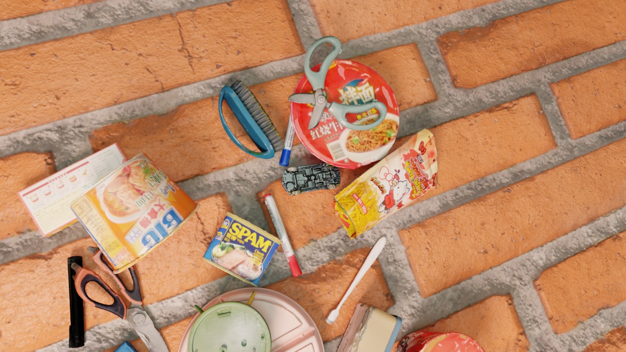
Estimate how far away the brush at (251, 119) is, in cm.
74.9
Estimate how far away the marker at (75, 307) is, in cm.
66.2
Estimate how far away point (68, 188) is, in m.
0.673
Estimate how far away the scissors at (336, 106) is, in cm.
75.2
